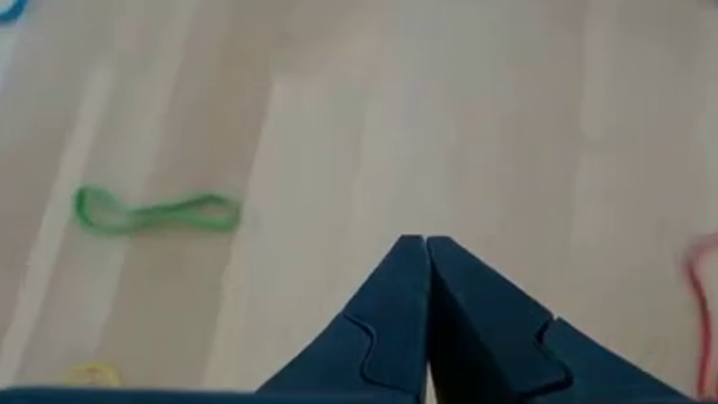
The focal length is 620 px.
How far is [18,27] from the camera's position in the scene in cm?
31.1

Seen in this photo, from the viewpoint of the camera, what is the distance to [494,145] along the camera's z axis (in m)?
0.266

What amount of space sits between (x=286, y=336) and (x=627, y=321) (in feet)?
0.441

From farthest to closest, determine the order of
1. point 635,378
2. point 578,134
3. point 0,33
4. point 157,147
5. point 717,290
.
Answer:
point 0,33 > point 157,147 > point 578,134 > point 717,290 > point 635,378

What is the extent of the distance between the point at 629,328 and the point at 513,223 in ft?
0.192

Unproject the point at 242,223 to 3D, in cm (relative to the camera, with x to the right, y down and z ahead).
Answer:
(-5.1, 0.9, 27.1)

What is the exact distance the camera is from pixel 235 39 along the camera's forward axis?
0.294m

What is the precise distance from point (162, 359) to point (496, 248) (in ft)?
0.478

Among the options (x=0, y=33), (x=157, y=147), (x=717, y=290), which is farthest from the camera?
(x=0, y=33)

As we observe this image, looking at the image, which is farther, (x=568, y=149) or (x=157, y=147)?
(x=157, y=147)

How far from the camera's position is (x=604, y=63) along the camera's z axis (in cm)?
26.9

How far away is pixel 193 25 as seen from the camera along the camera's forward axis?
29.9 cm

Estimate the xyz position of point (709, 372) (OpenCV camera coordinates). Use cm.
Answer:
(13.0, 6.3, 23.5)

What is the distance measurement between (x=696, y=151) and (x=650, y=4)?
7.0cm

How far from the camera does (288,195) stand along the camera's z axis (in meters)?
0.272

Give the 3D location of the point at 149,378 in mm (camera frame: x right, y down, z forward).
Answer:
(-87, 73, 260)

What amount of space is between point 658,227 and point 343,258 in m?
0.128

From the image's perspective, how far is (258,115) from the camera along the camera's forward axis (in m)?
0.283

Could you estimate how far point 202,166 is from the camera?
280 mm

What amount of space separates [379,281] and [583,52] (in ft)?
0.729

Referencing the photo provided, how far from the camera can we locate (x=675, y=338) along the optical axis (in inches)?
9.41

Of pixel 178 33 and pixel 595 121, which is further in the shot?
pixel 178 33

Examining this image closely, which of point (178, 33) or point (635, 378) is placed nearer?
point (635, 378)
